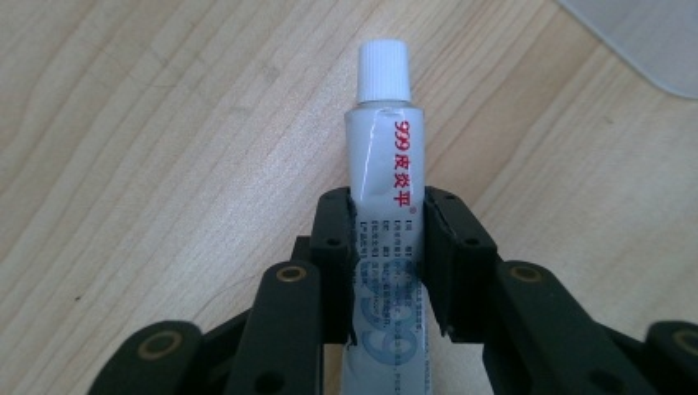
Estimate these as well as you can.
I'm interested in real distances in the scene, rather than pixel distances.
How far apart, point to point, are pixel (338, 234) and pixel (287, 137)?

0.054 m

nearer the camera? the white ointment tube at (382, 188) or pixel (557, 48)

the white ointment tube at (382, 188)

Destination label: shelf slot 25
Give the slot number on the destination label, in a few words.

Slot 25

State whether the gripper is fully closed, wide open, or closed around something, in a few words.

Closed around something

Could you tell me how far apart pixel (557, 48) and the white ointment tube at (382, 188) really are?

0.087 m

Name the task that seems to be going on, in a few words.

Gripping a small tube

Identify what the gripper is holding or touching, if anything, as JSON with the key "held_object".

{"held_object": "white tube with a white cap"}

